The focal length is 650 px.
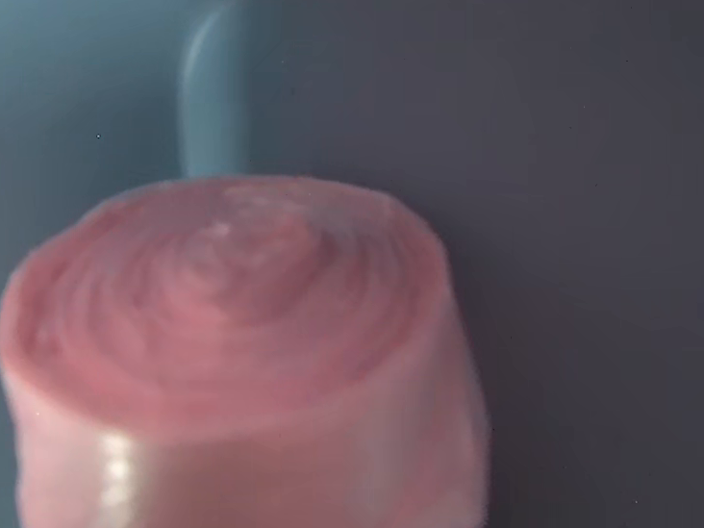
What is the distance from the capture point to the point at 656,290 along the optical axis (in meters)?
0.07

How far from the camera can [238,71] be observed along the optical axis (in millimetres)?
91

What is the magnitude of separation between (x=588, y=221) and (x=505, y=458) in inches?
1.30

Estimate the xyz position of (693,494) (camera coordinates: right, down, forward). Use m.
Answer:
(0.037, 0.023, 0.080)

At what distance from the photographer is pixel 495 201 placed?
7.9 centimetres

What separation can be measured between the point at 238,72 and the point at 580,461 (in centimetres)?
6.5

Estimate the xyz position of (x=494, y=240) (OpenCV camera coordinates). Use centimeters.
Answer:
(1.7, -0.3, 8.1)

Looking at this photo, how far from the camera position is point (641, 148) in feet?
0.23

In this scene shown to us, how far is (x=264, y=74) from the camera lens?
3.51 inches

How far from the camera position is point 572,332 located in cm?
8.1

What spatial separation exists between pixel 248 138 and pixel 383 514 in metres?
0.05

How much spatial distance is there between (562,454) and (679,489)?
0.49 inches

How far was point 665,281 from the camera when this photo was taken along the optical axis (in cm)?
7.3

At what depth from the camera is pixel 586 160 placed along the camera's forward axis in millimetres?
73

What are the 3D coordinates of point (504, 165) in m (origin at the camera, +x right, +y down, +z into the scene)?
(0.017, -0.011, 0.077)

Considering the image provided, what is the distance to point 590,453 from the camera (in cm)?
8.5
